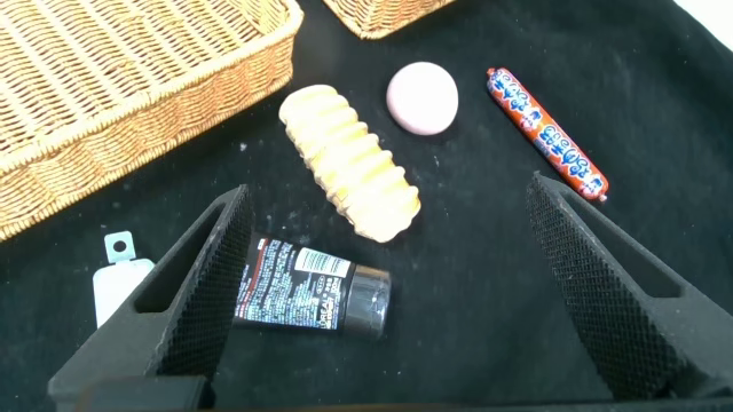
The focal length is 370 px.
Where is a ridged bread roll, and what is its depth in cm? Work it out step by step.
Location: (360, 177)
Edges: (296, 92), (400, 230)
Size in the image = sqrt((400 - 296)^2 + (230 - 92)^2) = 173 px
True size: about 14.3 cm
Distance = focal length * true size / size in the image = 370 * 14.3 / 173 = 30.6 cm
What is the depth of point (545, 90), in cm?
43.1
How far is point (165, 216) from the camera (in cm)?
27.3
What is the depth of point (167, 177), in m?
0.284
